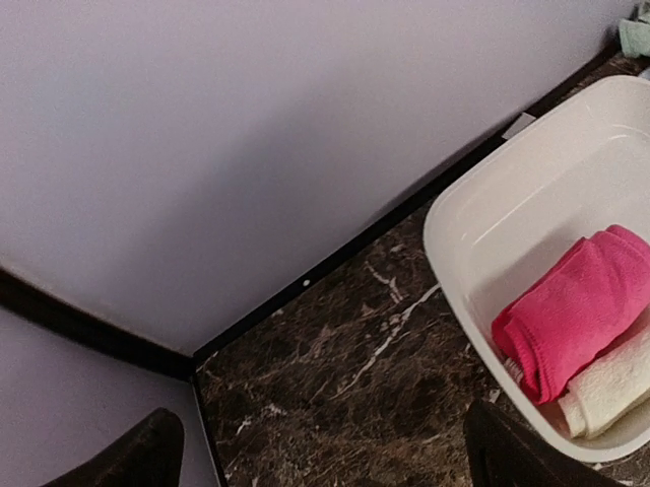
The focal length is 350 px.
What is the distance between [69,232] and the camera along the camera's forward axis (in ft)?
0.96

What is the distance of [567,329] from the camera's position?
0.20m

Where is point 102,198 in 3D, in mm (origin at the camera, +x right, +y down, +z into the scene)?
(-204, -44, 288)

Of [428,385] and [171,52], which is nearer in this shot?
[171,52]

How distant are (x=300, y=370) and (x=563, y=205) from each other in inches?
13.55

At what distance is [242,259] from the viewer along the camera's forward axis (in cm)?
40.7

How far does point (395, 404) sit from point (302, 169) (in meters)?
0.25

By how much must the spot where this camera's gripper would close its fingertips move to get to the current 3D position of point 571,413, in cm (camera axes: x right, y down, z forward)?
(18.2, 6.8, 9.2)

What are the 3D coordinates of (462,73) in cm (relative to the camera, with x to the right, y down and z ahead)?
(16.7, -19.6, 34.3)

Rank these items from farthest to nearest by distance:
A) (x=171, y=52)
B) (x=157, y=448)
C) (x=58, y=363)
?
1. (x=58, y=363)
2. (x=171, y=52)
3. (x=157, y=448)

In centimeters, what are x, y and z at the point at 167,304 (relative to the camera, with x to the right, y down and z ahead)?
(-18.9, 7.6, 40.9)

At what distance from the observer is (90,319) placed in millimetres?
368

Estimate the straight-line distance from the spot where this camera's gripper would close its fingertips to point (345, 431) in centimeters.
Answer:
26.3

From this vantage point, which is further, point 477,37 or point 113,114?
point 477,37

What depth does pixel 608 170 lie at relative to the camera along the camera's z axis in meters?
0.29

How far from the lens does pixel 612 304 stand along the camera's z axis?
19.2 cm

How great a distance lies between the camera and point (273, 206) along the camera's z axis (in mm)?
375

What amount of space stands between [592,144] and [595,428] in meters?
0.31

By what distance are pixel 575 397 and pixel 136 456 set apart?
0.27m

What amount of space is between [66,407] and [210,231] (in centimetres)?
26.2

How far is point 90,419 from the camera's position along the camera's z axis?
0.994 ft

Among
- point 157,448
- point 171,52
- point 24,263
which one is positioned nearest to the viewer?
point 157,448

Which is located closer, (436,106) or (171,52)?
(171,52)

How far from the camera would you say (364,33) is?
0.916 feet

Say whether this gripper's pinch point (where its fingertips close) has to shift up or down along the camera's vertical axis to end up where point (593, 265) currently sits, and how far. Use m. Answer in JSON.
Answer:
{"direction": "up", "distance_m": 0.038}

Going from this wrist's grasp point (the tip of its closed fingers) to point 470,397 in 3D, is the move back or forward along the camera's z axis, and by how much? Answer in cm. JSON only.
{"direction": "forward", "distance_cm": 18.4}

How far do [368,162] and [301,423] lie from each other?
0.976 ft
